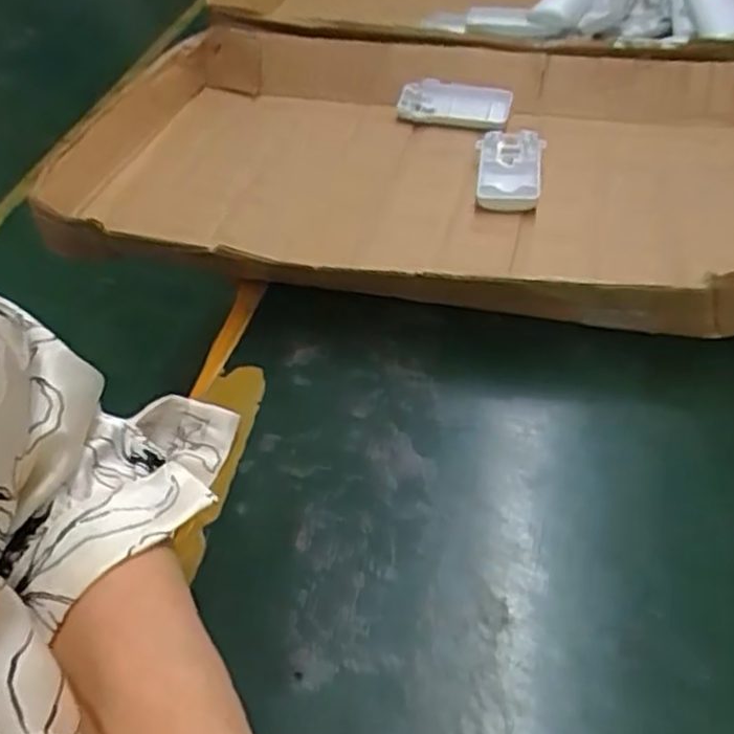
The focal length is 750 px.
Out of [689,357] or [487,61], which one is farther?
[487,61]

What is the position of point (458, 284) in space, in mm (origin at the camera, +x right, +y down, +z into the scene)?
(52, -47, 427)

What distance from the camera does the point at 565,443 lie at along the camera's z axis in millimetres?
402

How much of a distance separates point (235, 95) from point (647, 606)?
1.891ft

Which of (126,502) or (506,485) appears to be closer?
(126,502)

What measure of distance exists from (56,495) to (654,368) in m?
0.323

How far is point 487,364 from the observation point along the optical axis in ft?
1.464

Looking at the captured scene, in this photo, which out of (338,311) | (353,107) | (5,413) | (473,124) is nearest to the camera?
(5,413)

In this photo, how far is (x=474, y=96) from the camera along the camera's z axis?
65.0 cm

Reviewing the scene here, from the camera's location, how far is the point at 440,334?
1.537ft

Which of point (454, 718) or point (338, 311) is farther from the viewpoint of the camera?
point (338, 311)

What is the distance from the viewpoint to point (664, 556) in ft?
1.135

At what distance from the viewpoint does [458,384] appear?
1.415 feet

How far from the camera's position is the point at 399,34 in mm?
671

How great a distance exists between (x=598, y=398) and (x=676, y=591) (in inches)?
4.88

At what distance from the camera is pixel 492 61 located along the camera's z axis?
0.629 metres

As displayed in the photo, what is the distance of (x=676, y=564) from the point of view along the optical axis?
0.342 meters

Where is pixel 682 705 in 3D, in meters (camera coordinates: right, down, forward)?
(0.128, 0.137, 0.296)

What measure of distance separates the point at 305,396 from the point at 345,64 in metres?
0.374

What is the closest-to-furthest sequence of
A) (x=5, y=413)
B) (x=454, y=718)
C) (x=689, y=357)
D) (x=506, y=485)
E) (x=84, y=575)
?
(x=5, y=413) → (x=84, y=575) → (x=454, y=718) → (x=506, y=485) → (x=689, y=357)

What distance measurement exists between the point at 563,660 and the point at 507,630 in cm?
2.6

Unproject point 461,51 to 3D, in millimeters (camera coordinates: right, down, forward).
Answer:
(80, -265, 639)

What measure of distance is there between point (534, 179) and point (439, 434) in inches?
9.49
